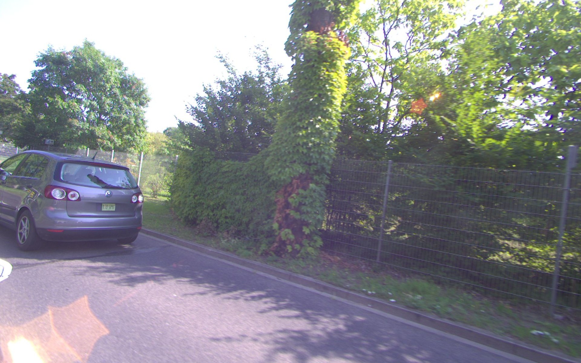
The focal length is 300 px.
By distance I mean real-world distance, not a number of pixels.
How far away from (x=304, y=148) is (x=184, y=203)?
15.5 ft

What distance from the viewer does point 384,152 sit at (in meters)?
7.01

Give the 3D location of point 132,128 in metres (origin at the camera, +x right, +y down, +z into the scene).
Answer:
(-11.08, -4.06, 20.69)

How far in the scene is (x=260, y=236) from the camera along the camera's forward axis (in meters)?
6.81

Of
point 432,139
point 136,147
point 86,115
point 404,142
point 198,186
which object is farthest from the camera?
point 136,147

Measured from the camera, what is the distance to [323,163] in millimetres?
5646

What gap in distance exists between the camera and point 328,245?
7.49 metres

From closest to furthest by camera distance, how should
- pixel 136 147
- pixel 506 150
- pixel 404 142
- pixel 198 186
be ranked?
pixel 506 150, pixel 404 142, pixel 198 186, pixel 136 147

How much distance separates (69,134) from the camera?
675 inches

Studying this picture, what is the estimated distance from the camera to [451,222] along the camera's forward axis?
6309 millimetres

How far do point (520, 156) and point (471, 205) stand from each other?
125 cm

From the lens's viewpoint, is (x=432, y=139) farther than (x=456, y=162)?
Yes

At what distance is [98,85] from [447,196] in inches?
854

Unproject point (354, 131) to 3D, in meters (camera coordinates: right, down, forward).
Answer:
(1.60, -1.44, 7.65)

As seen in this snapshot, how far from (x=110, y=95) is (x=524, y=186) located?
21011 mm

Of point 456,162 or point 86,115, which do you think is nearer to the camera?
point 456,162

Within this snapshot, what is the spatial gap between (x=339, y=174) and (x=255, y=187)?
2.02 meters

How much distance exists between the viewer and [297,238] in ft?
18.7

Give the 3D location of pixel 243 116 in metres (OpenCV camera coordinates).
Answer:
(-1.32, -1.91, 8.11)

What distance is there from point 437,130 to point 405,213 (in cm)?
181

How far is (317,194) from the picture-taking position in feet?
18.8

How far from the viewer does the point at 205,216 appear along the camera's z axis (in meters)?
7.79

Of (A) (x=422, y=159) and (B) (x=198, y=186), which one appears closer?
(A) (x=422, y=159)
